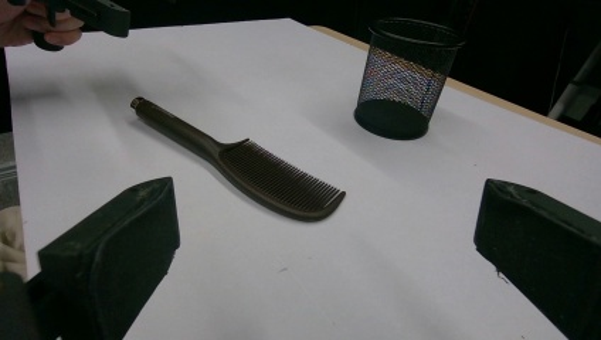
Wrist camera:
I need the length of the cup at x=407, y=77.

Approximately 0.120 m.

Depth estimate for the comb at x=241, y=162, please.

Approximately 0.253 m.

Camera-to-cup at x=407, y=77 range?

Approximately 0.285 m.

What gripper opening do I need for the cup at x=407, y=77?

Approximately 0.076 m.

